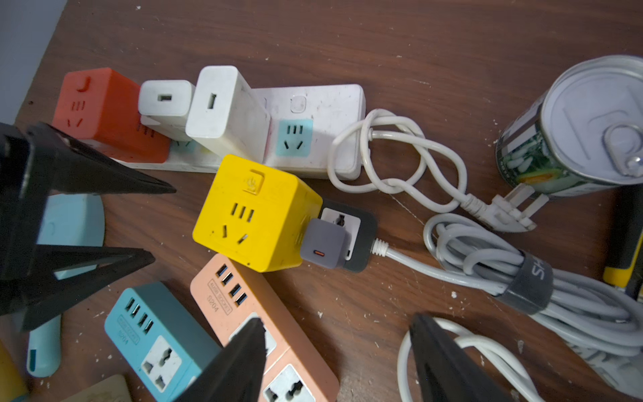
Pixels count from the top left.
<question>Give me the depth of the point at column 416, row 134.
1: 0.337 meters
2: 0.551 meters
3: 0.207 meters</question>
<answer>3</answer>
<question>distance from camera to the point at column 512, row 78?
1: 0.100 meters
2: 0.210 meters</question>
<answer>2</answer>
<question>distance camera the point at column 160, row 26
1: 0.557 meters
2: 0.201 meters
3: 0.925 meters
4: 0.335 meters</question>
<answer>4</answer>
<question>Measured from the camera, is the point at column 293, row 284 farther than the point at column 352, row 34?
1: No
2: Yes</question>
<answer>1</answer>
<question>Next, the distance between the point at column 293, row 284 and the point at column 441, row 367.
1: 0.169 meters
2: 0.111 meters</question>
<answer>1</answer>
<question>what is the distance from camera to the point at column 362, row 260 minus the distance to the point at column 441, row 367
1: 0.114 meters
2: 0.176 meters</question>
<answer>1</answer>
